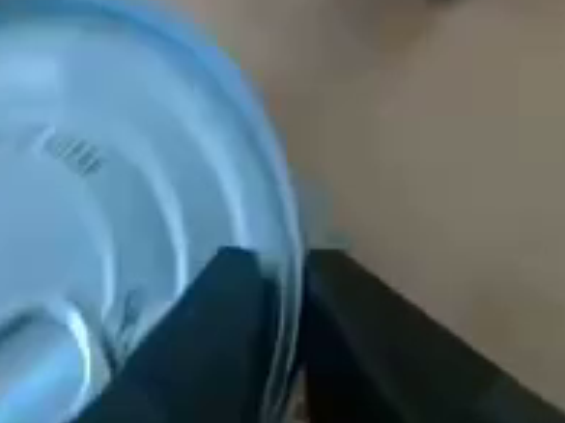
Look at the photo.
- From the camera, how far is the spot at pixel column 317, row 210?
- 12.5 cm
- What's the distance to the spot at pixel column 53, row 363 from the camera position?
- 10.6 cm
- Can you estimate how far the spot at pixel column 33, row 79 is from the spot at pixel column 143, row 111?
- 1.5 cm
